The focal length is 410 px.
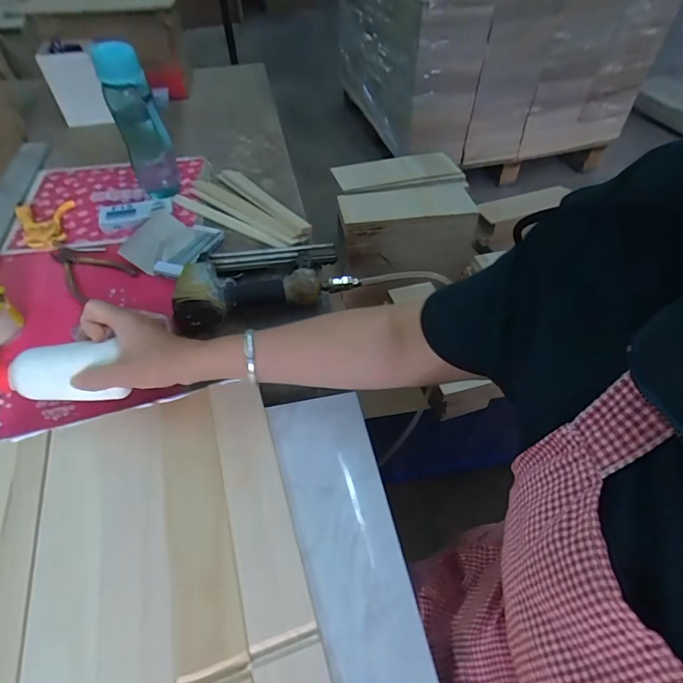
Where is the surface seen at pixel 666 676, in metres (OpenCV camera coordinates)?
(0.131, 0.134, 0.165)

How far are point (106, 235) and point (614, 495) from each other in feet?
2.62

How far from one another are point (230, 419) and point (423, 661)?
0.915ft

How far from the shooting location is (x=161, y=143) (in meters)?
0.75

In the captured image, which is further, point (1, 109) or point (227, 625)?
point (1, 109)

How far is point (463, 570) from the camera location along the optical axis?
42.9cm

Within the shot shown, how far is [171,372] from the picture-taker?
0.42m

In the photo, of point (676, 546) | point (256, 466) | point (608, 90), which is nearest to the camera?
point (676, 546)

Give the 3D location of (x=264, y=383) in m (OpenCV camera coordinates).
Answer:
(-0.086, 0.047, 0.459)

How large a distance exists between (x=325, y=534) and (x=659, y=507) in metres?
0.28

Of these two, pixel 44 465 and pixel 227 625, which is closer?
pixel 227 625

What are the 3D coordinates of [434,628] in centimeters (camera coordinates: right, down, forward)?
(9.0, 27.5, 39.4)

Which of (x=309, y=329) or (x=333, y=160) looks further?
(x=333, y=160)

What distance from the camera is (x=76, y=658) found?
33.4 cm

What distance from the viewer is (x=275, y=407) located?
48.1 centimetres

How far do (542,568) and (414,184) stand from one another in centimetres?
84.1

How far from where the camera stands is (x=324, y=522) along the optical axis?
15.82 inches

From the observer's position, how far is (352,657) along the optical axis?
333 millimetres

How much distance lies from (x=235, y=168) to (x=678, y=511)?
0.91 metres

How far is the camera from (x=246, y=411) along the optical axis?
449mm

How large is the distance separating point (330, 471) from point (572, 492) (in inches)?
10.23

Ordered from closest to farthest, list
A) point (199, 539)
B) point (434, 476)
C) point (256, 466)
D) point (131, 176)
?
1. point (199, 539)
2. point (256, 466)
3. point (131, 176)
4. point (434, 476)

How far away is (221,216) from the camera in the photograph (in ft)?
2.48
